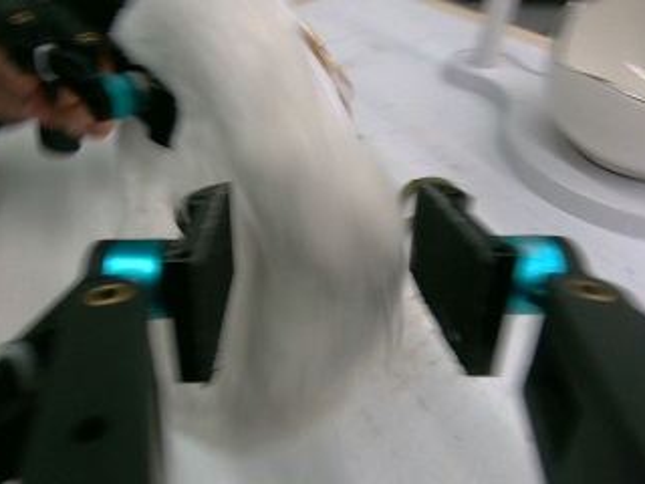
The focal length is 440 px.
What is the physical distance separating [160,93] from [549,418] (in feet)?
0.51

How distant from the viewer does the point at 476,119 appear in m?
0.35

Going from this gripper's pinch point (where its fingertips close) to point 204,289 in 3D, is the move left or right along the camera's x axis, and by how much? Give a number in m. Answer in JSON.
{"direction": "left", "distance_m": 0.021}

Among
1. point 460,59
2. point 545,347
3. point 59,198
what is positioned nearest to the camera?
point 545,347

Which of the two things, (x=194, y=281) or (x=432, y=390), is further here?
(x=432, y=390)

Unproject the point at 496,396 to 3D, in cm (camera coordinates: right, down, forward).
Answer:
(7.2, 6.4, 18.8)

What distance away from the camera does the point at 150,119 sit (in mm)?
169

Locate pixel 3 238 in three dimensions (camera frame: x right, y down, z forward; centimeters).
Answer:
(-20.0, -0.2, 25.7)

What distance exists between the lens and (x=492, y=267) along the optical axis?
0.08 metres

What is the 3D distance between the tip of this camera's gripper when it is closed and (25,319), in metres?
0.19

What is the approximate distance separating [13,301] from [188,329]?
8.00 inches

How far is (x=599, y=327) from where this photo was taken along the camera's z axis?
2.66 inches

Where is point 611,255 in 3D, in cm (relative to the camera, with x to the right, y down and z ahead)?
(15.3, 0.7, 24.5)

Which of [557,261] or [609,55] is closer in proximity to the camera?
[557,261]

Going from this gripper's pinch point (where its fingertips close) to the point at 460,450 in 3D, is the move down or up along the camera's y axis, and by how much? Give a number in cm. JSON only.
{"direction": "down", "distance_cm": 7.4}

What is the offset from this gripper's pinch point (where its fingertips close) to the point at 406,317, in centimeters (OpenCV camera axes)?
(4.0, 3.0, 10.3)

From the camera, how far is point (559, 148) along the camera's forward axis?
0.29 m

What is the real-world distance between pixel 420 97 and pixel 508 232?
166 mm

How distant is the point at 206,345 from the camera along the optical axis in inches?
3.23

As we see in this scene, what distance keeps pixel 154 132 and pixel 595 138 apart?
237mm

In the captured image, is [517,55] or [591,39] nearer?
[591,39]

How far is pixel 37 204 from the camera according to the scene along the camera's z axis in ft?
0.92

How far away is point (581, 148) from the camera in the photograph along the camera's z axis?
0.28m

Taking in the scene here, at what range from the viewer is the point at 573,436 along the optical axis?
6.5cm

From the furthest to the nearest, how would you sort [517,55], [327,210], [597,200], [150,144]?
[517,55] → [597,200] → [150,144] → [327,210]

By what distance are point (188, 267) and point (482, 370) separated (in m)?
0.06

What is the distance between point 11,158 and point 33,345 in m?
0.33
